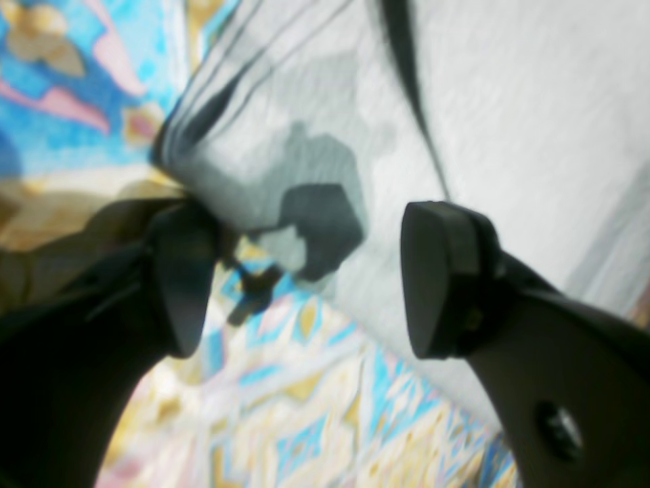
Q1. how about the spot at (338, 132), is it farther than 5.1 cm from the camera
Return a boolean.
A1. True

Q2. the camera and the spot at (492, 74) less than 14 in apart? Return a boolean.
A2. True

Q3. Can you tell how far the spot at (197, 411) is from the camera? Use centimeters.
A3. 12.0 cm

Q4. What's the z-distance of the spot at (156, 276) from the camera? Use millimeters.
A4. 74 mm

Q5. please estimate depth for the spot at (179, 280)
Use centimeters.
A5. 8.3 cm

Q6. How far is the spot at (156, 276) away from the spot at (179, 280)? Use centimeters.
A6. 0.9 cm

